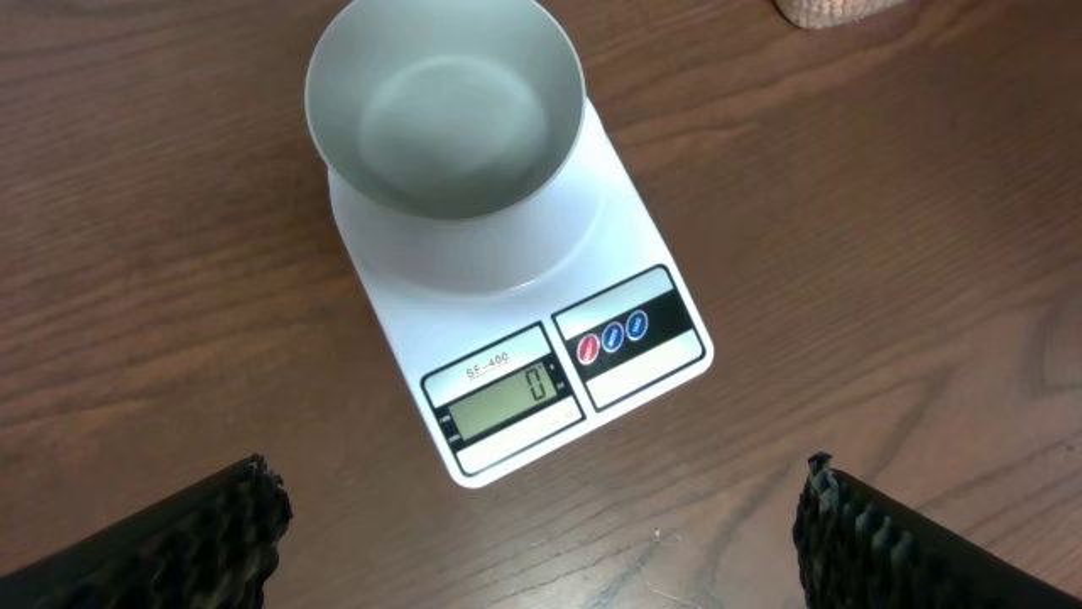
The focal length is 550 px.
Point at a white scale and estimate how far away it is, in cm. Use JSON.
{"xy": [546, 330], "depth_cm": 28.2}
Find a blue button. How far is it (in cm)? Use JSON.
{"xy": [636, 320], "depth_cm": 28.9}
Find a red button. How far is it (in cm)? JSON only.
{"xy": [592, 344], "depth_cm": 28.5}
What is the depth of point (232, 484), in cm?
8.4
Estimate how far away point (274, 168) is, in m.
0.310
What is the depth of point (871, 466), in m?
0.304
